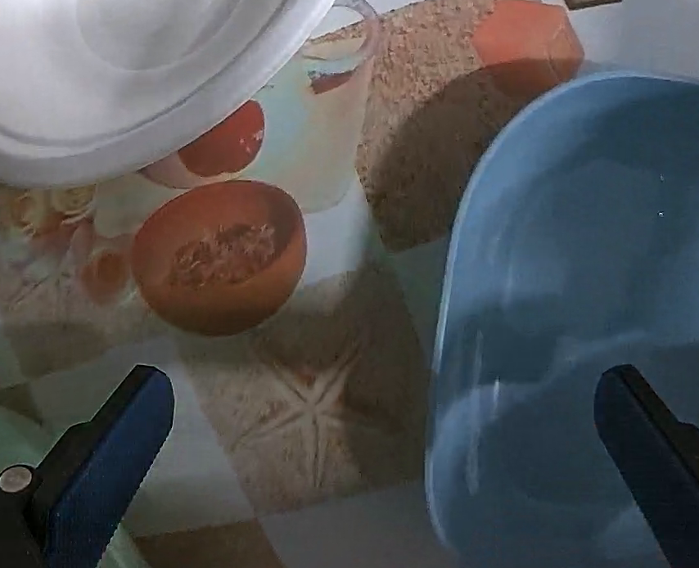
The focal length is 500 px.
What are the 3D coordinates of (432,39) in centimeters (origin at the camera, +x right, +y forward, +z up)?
(2.2, 12.0, 6.4)

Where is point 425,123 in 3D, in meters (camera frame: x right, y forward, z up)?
(0.019, 0.123, 0.041)

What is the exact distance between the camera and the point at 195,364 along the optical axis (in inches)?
5.51

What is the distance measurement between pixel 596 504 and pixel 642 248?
8.1cm

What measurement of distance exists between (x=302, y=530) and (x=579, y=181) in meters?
0.133

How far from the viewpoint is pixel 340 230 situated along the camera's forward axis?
0.130 metres

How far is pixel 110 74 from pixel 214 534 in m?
0.150

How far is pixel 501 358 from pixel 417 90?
0.248 ft

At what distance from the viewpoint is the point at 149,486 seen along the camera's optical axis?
14.9 cm

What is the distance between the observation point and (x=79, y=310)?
0.142m

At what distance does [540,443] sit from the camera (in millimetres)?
134

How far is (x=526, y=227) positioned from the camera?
0.126m

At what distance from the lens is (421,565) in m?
0.143

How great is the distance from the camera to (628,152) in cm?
11.9

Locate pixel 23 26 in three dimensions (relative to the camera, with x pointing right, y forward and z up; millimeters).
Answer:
(-115, 128, 83)

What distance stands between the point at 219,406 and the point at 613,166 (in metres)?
0.131

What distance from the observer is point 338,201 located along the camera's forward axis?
0.422ft
